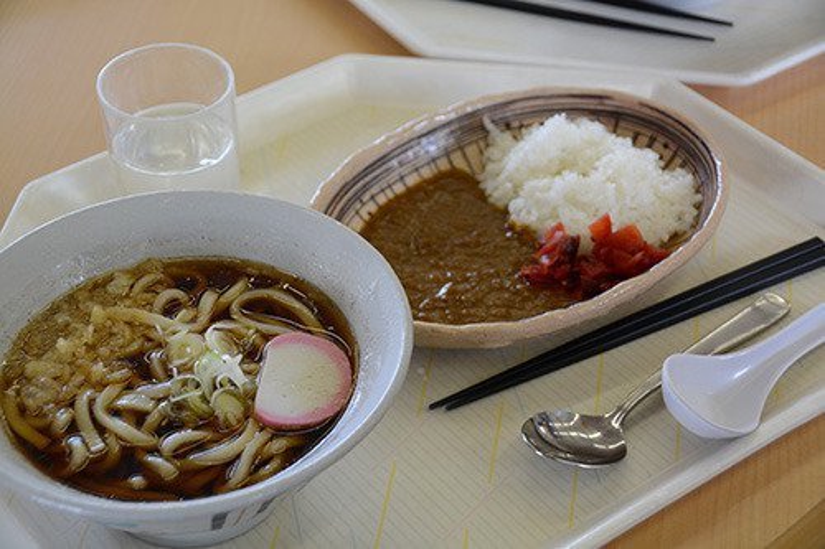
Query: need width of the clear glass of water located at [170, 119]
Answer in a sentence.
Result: Measured across, the clear glass of water located at [170, 119] comes to 80 millimeters.
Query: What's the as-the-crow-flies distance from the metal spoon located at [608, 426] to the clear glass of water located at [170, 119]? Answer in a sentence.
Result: Taking depth into account, the metal spoon located at [608, 426] and the clear glass of water located at [170, 119] are 297 millimeters apart.
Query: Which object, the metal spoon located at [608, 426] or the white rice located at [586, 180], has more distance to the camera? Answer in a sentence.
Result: From the camera's viewpoint, the farther of the metal spoon located at [608, 426] and the white rice located at [586, 180] is the white rice.
